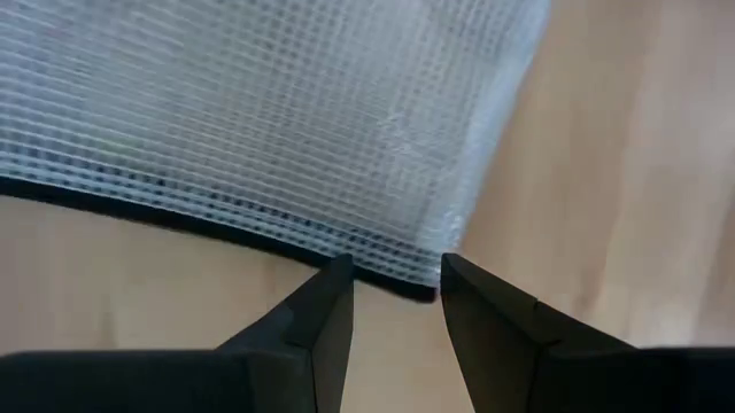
If you measured from the camera, would the spot at pixel (91,71) or the spot at pixel (463,205) be closer? Reply in plain English. Should be the spot at pixel (91,71).
i need the depth for the spot at pixel (628,80)
Reply in plain English. The depth is 5.2 inches.
What depth does the camera see the spot at pixel (206,316) at? Reply in plain English. Somewhere near 4.6 inches.
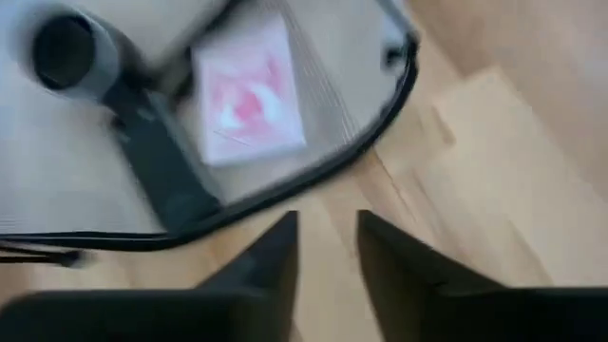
If you measured from the camera, would the spot at pixel (50,145) or the spot at pixel (298,38) be closer? Reply in plain English. Should be the spot at pixel (298,38).
i need the depth for the spot at pixel (370,94)
Reply in plain English. The depth is 8.0 inches.
What depth does the camera see the spot at pixel (334,254) at? Reply in plain English. Somewhere near 7.4 inches.
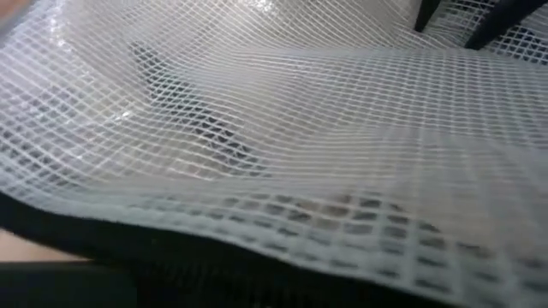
i need the depth for the spot at pixel (441,17)
Reply in plain English. The depth is 5.1 inches.
What depth does the camera see the spot at pixel (476,23) at? Reply in plain English. Somewhere near 4.9 inches.
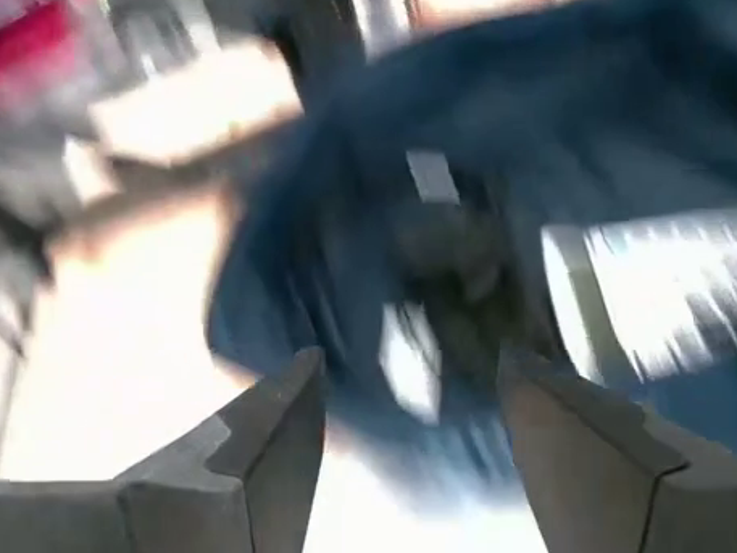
i need the depth for the spot at pixel (242,423)
Reply in plain English. The depth is 2.7 inches.
What depth does the camera see the spot at pixel (521,163) at? Reply in plain English. Somewhere near 16.1 inches.
